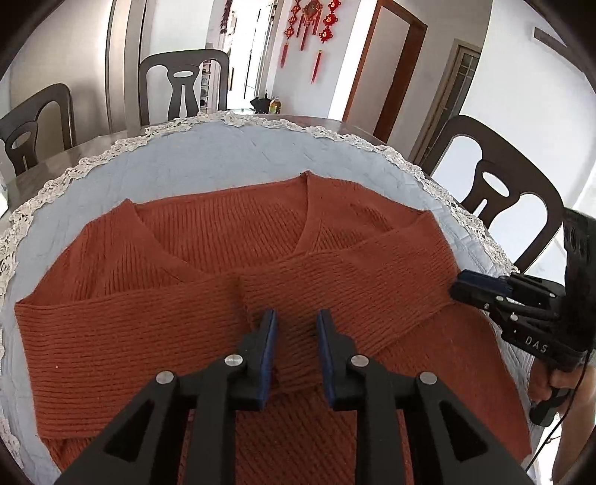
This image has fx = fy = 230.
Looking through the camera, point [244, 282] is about 0.136 metres away.
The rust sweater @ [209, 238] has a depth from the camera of 0.163 metres.
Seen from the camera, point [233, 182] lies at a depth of 0.225 metres.
